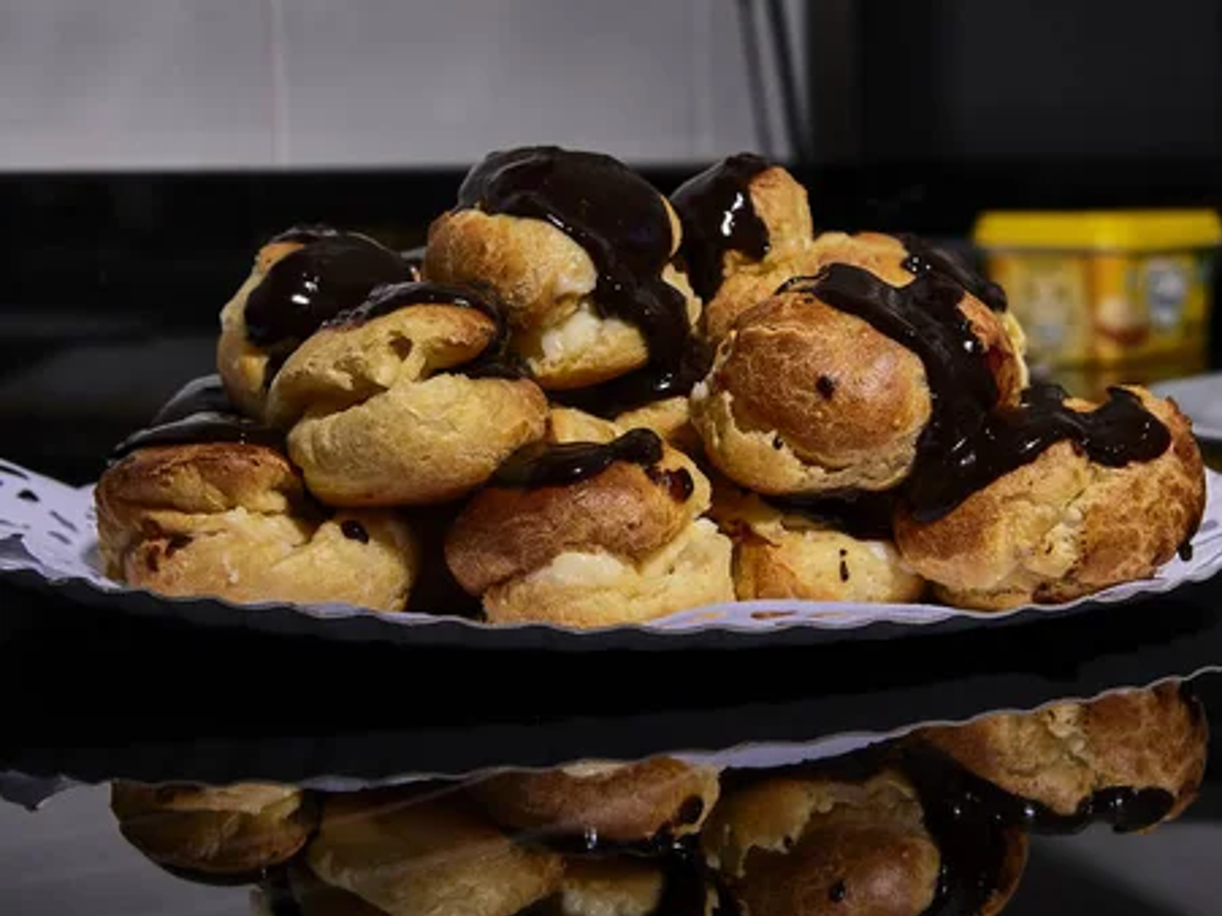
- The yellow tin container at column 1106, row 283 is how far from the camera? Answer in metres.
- 1.360 metres
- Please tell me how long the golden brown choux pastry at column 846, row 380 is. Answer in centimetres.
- 6.6 centimetres
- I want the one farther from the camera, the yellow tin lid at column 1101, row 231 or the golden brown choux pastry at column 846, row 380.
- the yellow tin lid
